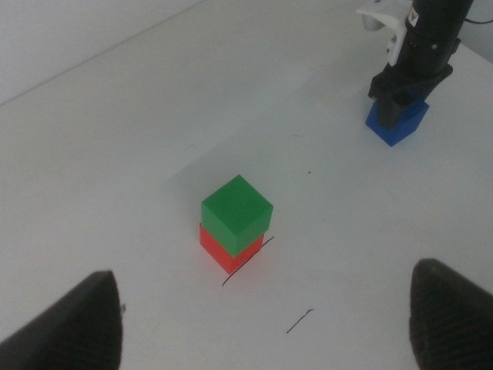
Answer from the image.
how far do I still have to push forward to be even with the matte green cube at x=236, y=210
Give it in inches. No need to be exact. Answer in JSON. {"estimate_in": 12}
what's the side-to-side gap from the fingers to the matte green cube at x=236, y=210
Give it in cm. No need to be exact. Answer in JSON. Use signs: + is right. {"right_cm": -2}
